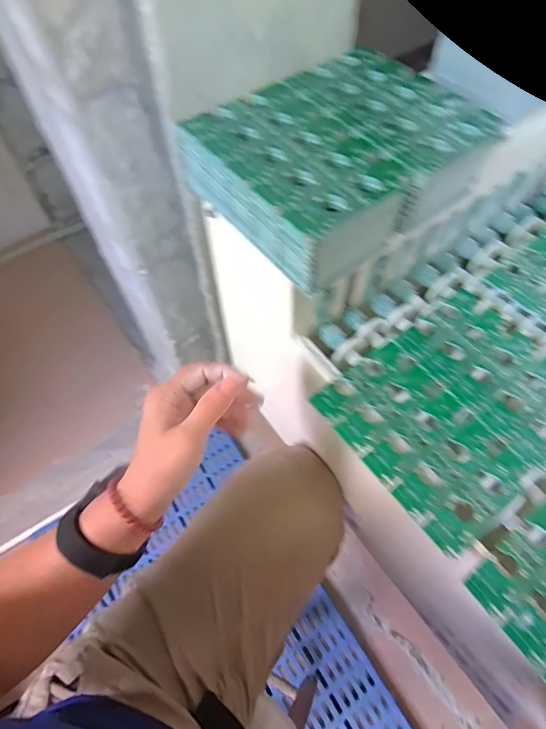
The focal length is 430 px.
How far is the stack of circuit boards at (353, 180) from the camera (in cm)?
36.0
